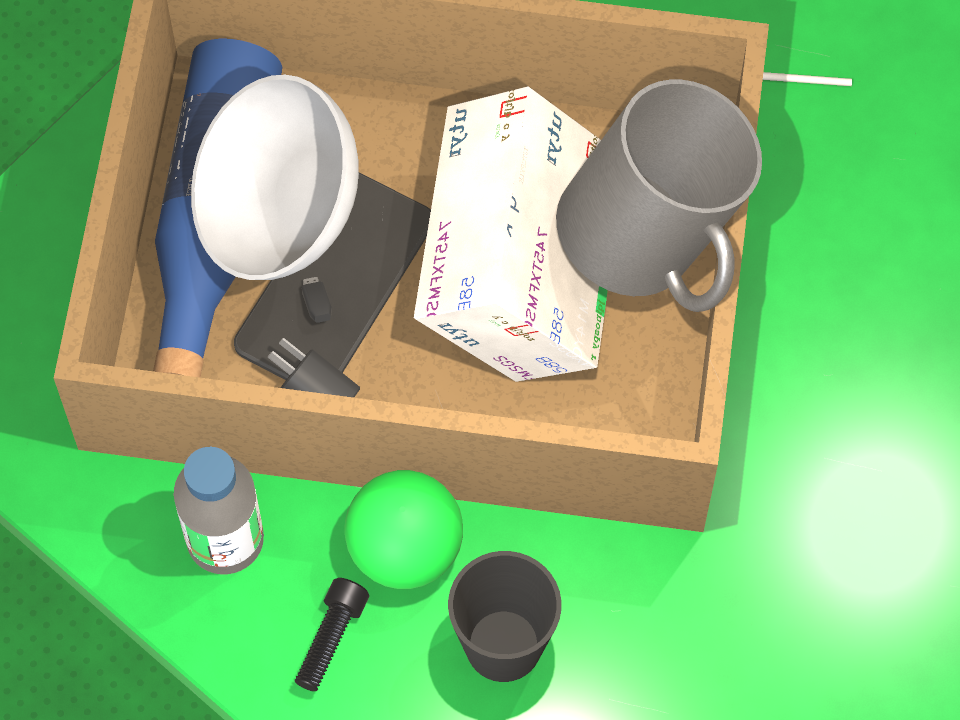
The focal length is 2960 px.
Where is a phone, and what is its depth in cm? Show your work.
Pixel: (346, 279)
Edge pixels: (276, 374), (391, 189)
Size in the image = √((391 - 276)² + (374 - 189)²) = 218 px
Physical size ≈ 14.9 cm
Depth = focal length × physical size / size in the image = 2960 × 14.9 / 218 = 202.3 cm
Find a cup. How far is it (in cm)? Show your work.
Pixel: (504, 613)
Edge pixels: (481, 555), (533, 666)
Size in the image = √((533 - 481)² + (666 - 555)²) = 123 px
Physical size ≈ 7.5 cm
Depth = focal length × physical size / size in the image = 2960 × 7.5 / 123 = 180.5 cm
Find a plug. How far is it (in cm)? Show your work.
Pixel: (313, 373)
Edge pixels: (268, 357), (357, 392)
Size in the image = √((357 - 268)² + (392 - 357)²) = 96 px
Physical size ≈ 6.0 cm
Depth = focal length × physical size / size in the image = 2960 × 6.0 / 96 = 185.0 cm
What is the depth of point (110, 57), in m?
2.704
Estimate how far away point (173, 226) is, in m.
1.880
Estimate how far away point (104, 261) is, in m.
1.821
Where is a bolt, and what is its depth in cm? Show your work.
Pixel: (331, 629)
Edge pixels: (304, 688), (354, 582)
Size in the image = √((354 - 304)² + (688 - 582)²) = 117 px
Physical size ≈ 7.2 cm
Depth = focal length × physical size / size in the image = 2960 × 7.2 / 117 = 182.2 cm
